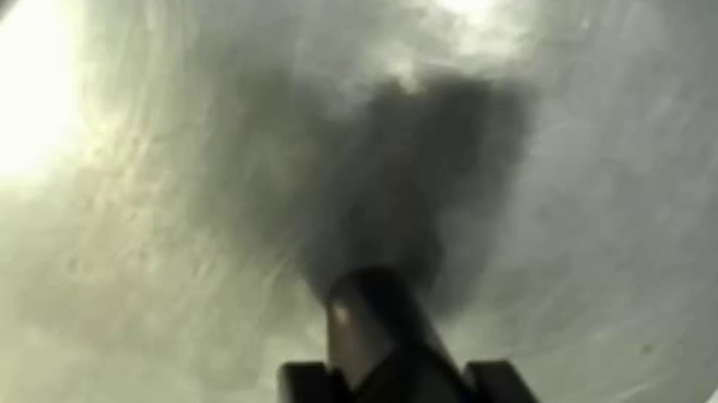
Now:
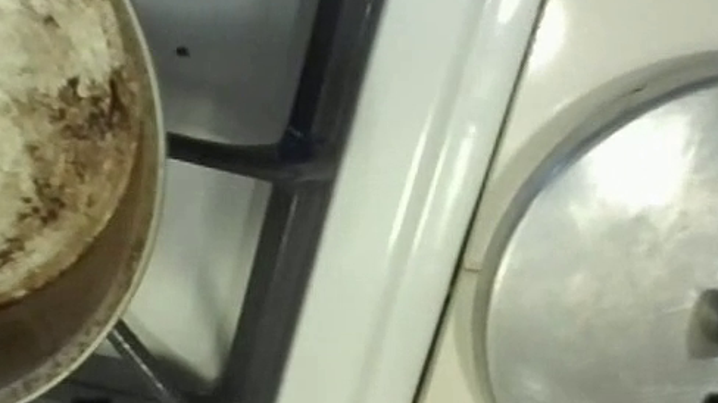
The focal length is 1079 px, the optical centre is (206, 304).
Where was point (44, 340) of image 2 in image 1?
out of view
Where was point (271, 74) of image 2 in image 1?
hidden
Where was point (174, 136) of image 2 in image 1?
hidden
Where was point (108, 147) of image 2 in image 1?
hidden
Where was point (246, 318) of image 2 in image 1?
hidden
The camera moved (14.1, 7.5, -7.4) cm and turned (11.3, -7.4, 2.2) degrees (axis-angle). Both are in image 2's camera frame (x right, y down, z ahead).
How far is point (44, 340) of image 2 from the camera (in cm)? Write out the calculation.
In image 1: out of view, so can't triangulate
Depth by eye ≈ 30.1 cm
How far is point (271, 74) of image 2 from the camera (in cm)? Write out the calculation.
In image 1: hidden, so can't triangulate
Depth by eye ≈ 34.9 cm
